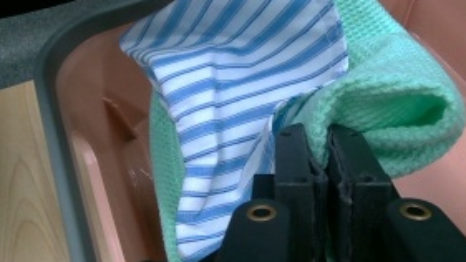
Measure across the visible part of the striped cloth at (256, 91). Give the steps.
Actual size: about 6.0 cm
Endpoints: (169, 116), (345, 66)
Size in the image = sqrt((345 - 169)^2 + (116 - 66)^2) = 183 px
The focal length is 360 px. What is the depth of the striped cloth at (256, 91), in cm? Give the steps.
Depth = focal length * actual size / size in the image = 360 * 6.0 / 183 = 11.8 cm
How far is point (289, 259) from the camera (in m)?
0.06
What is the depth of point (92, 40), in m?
0.19
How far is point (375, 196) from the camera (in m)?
0.08
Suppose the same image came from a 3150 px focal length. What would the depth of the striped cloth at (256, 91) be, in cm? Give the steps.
Depth = focal length * actual size / size in the image = 3150 * 6.0 / 183 = 103.3 cm
